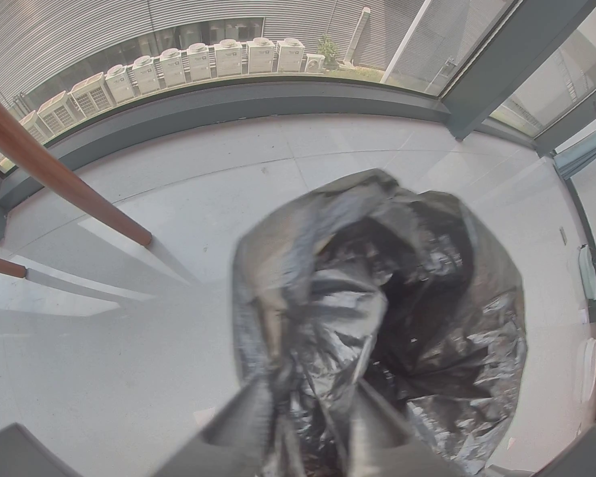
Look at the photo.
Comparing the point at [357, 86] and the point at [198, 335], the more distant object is the point at [357, 86].
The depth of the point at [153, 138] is three hundred ninety-eight millimetres.
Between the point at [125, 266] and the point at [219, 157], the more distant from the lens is the point at [219, 157].
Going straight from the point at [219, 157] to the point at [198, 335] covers three hundred thirty-eight millimetres.
